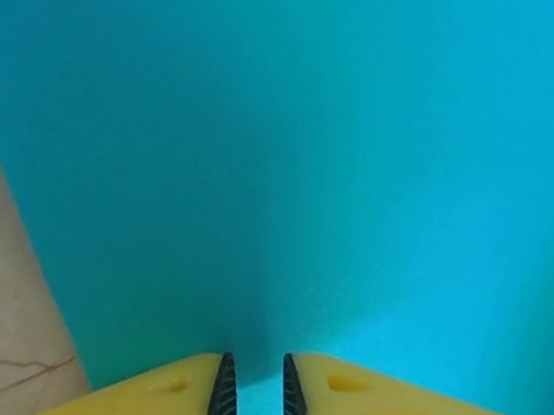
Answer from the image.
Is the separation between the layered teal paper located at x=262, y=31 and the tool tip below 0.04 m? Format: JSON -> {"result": false}
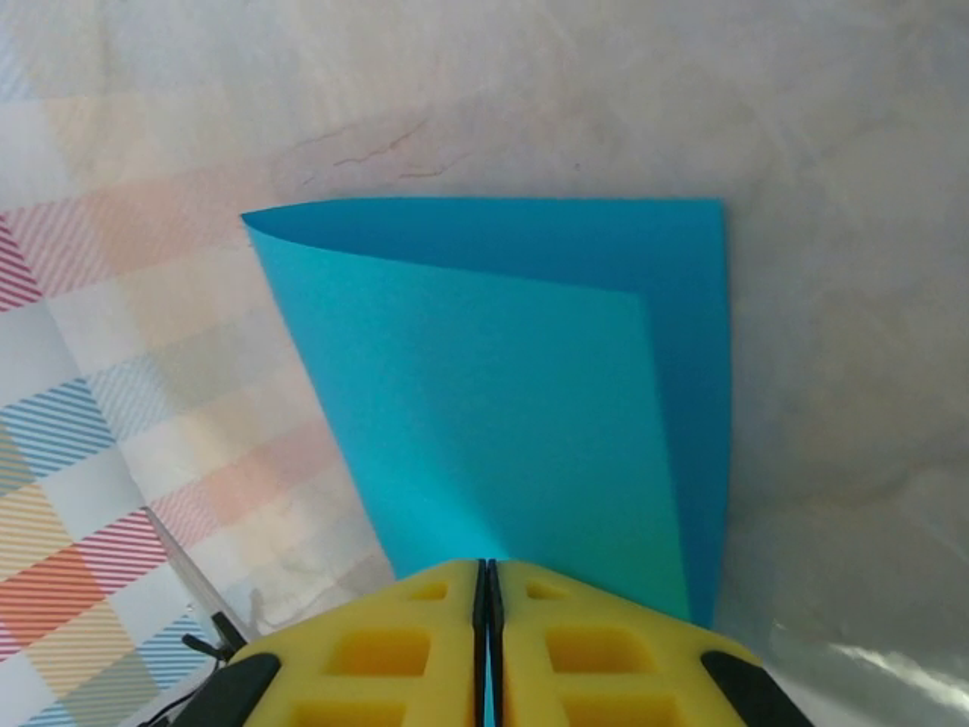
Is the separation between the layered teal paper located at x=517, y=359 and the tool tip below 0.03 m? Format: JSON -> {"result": false}
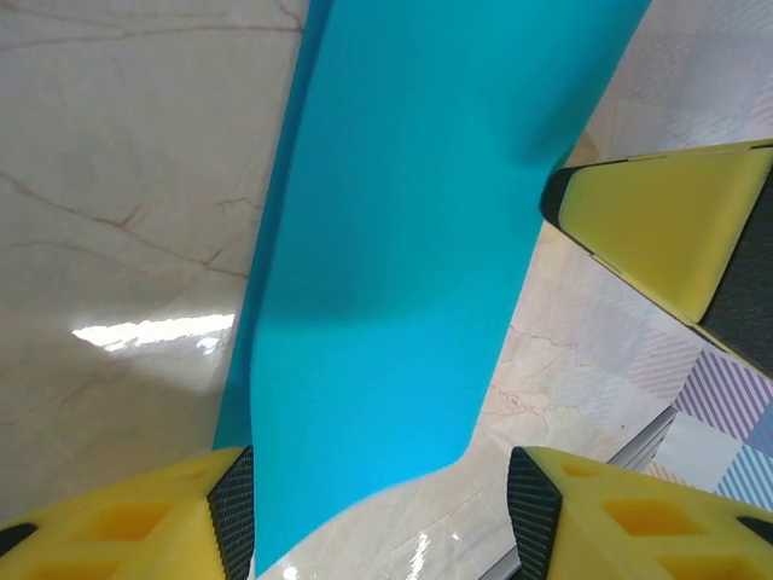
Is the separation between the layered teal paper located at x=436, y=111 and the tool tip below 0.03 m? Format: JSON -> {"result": false}
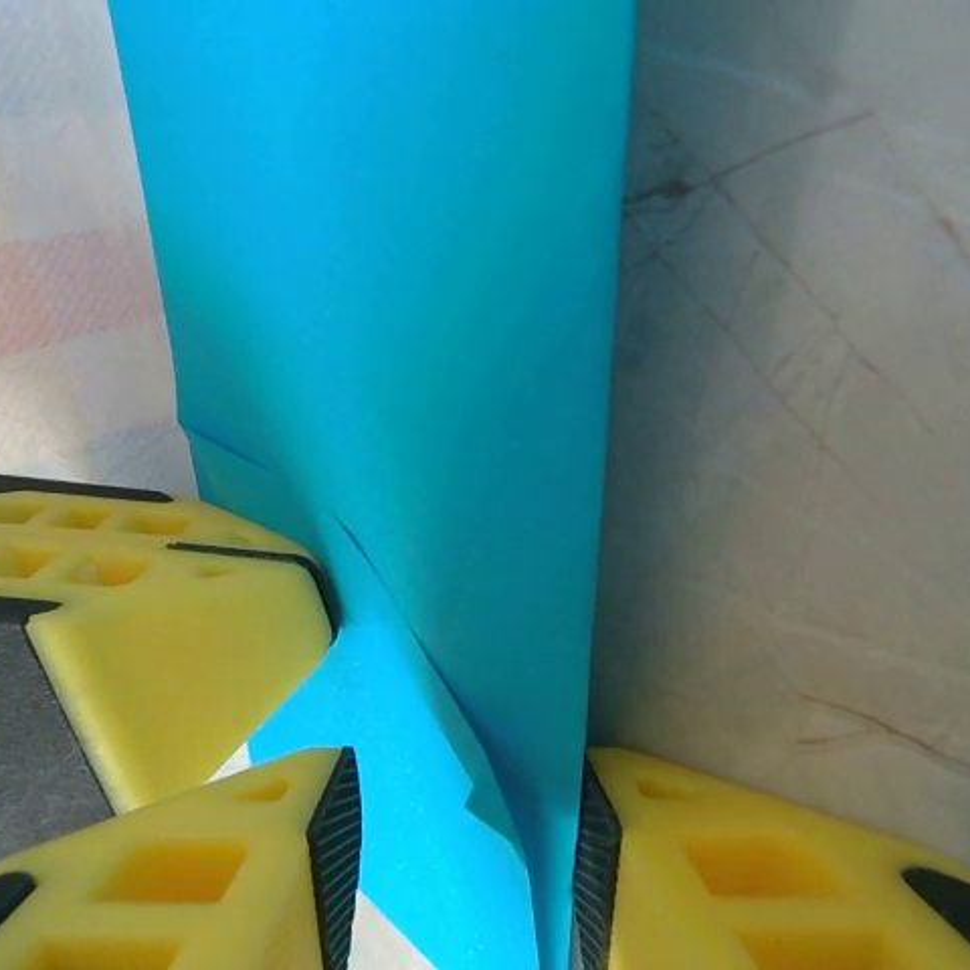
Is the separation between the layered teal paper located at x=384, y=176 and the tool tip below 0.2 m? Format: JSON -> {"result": true}
